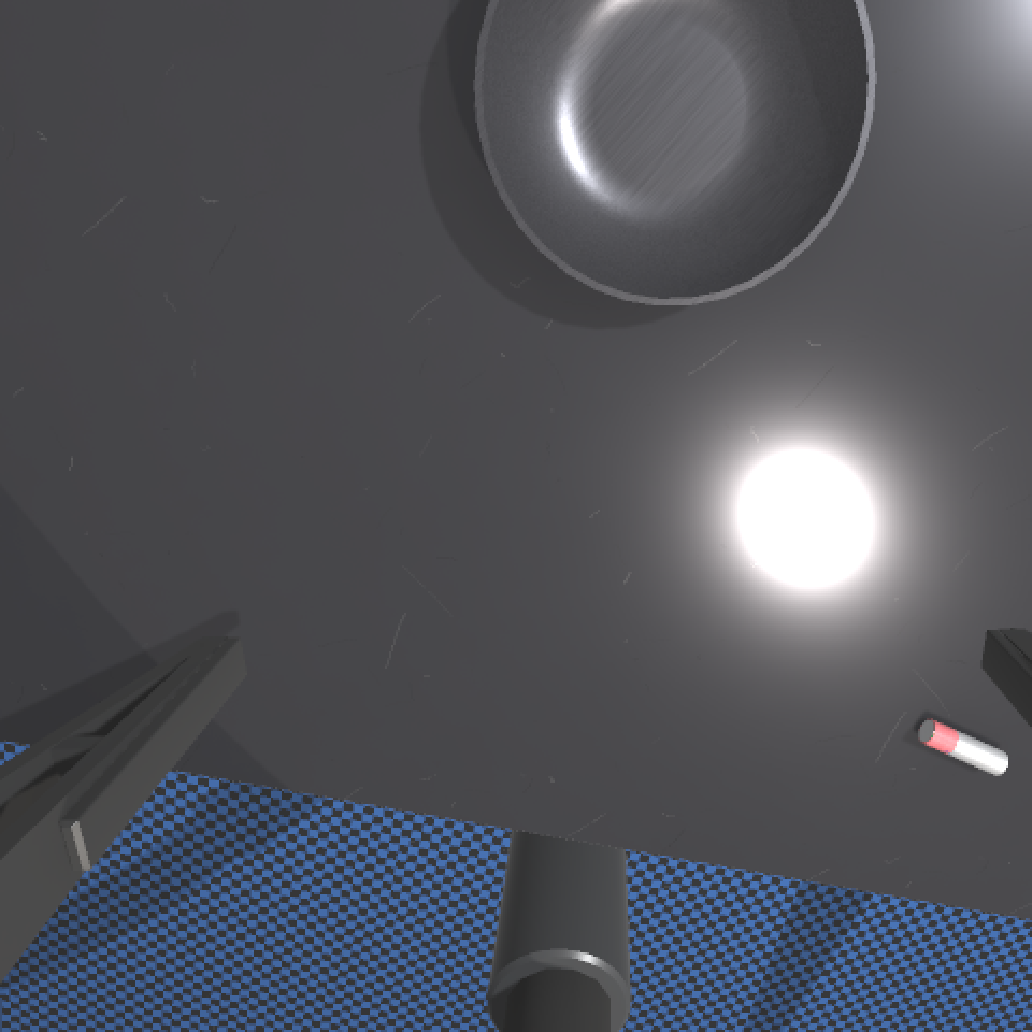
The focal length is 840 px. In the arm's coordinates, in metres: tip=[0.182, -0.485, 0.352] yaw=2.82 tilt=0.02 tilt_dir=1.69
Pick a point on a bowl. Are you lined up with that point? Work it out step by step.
Bowl: pixel (674, 134)
Spot straight below the gripper: (608, 346)
Offset right in the image ≈ 0.031 m
Offset up in the image ≈ 0.091 m
Image right, in the arm's axes = (cos(yaw), sin(yaw)) = (cos(2.82), sin(2.82)) = (-0.949, 0.316)
Image up, in the arm's axes = (-sin(yaw), cos(yaw)) = (-0.316, -0.949)
Move = offset right × image right + offset up × image up = 0.031 × (-0.949, 0.316) + 0.091 × (-0.316, -0.949) = (-0.058, -0.077) m
Goal = tip + move = (0.182, -0.485) + (-0.058, -0.077) = (0.124, -0.562) m
Length of the move = √((-0.058)² + (-0.077)²) = 0.096 m
Lined up (within 0.02 m)? 0.096 ≥ 0.02, so no
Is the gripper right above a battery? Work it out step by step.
Battery: pixel (964, 747)
Spot straight below the gripper: (608, 346)
Offset right in the image ≈ 0.195 m
Offset up in the image ≈ -0.221 m
Image right, in the arm's axes = (cos(yaw), sin(yaw)) = (cos(2.82), sin(2.82)) = (-0.949, 0.316)
Image up, in the arm's axes = (-sin(yaw), cos(yaw)) = (-0.316, -0.949)
Move = offset right × image right + offset up × image up = 0.195 × (-0.949, 0.316) + (-0.221) × (-0.316, -0.949) = (-0.115, 0.271) m
Goal = tip + move = (0.182, -0.485) + (-0.115, 0.271) = (0.067, -0.214) m
Length of the move = √((-0.115)² + 0.271²) = 0.294 m
Lined up (within 0.02 m)? 0.294 ≥ 0.02, so no
